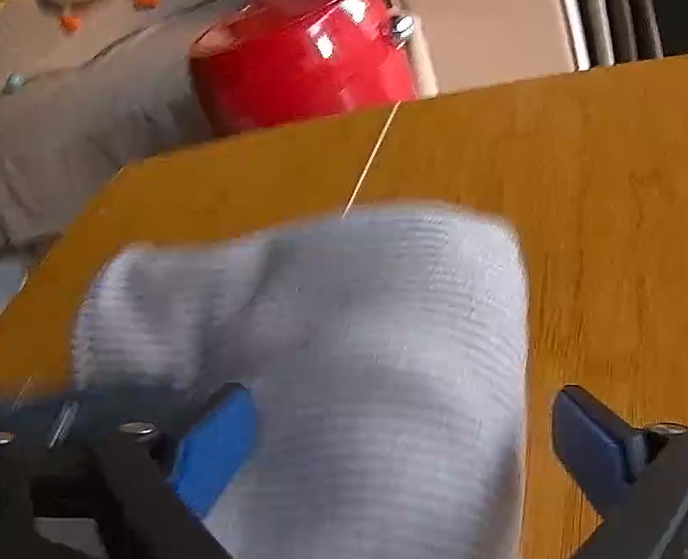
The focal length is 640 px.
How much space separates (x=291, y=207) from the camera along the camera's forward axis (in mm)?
382

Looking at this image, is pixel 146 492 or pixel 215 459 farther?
pixel 215 459

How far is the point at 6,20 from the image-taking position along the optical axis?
176.9 cm

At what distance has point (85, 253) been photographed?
0.447 meters

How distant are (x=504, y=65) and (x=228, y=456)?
832 millimetres

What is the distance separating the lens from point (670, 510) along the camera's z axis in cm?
6.8

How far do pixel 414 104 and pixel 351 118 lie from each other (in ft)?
0.154

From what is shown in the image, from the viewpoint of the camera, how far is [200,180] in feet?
1.517

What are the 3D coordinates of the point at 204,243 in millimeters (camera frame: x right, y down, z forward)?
(-85, -21, 386)

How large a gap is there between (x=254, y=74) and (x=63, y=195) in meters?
0.781

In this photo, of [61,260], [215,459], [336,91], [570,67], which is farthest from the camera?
[570,67]

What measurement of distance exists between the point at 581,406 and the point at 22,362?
35.6cm

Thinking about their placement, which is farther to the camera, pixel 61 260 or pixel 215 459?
pixel 61 260

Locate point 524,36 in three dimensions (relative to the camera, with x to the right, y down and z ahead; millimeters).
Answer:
(241, -328, 807)

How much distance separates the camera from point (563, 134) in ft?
1.085

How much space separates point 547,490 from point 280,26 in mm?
584

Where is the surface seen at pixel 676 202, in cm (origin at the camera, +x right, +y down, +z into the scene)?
(14.6, -3.3, 25.7)

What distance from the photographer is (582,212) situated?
0.912 feet

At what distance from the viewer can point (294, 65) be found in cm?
64.9

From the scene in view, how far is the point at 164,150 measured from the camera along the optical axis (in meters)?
1.106

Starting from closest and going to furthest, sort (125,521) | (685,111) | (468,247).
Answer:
(125,521) < (468,247) < (685,111)

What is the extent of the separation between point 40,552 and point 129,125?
1144 millimetres
